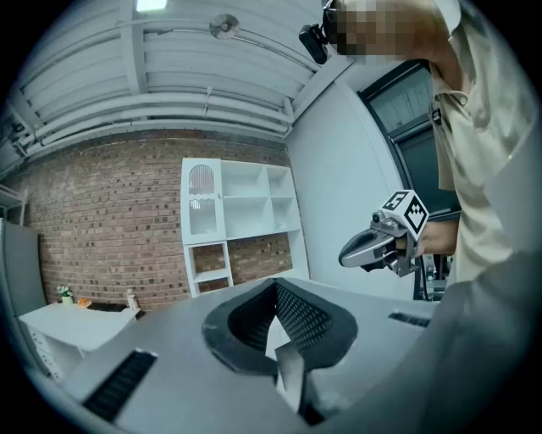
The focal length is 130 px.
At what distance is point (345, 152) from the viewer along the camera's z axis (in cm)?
103.6

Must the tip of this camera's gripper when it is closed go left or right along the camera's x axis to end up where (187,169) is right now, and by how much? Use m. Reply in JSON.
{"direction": "left", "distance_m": 0.641}

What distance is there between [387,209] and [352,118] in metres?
1.25

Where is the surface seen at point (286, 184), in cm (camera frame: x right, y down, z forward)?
(15.5, -32.8, 130.8)

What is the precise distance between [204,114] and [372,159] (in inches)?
63.75

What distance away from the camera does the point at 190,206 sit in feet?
2.66

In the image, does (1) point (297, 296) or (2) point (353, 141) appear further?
(2) point (353, 141)

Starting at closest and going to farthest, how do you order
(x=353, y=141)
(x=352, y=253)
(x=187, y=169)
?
(x=352, y=253)
(x=187, y=169)
(x=353, y=141)

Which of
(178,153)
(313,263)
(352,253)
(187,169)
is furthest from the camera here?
(313,263)

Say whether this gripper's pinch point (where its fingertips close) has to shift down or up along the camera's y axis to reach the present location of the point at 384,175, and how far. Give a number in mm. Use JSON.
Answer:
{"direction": "up", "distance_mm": 369}

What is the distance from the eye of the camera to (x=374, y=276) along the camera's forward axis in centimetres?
85.3

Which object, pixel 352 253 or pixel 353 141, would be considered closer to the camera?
pixel 352 253

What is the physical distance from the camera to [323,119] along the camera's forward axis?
1.18 metres

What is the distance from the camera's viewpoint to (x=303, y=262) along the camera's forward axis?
122.1 cm

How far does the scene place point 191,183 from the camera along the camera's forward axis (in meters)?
0.83

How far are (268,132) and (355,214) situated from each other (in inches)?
54.98

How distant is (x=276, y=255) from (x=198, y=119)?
1.75 meters

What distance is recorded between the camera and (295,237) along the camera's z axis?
1.29 metres

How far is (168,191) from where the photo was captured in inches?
39.50

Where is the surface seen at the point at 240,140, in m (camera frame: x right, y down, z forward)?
(-0.393, -0.962, 1.468)

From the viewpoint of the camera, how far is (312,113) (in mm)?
1290

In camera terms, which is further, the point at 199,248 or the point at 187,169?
the point at 199,248

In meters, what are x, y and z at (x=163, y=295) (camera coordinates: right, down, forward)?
(-0.958, 0.704, 0.812)

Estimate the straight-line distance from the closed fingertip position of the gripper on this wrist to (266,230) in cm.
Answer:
103.0

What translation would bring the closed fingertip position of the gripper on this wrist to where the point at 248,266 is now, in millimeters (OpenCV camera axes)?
(-244, 463, 1122)

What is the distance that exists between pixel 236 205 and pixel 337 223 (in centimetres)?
99.3

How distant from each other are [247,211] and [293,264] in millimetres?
773
